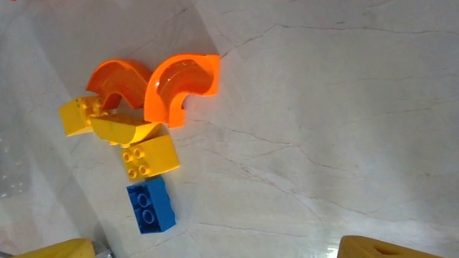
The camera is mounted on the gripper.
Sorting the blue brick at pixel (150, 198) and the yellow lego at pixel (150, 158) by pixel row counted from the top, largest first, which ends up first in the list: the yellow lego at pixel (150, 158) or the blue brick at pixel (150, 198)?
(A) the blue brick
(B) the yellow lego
(A)

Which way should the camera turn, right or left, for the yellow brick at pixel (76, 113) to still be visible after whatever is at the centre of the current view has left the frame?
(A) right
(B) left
(B)

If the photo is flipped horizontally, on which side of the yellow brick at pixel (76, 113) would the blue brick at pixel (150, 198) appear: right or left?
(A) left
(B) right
(A)

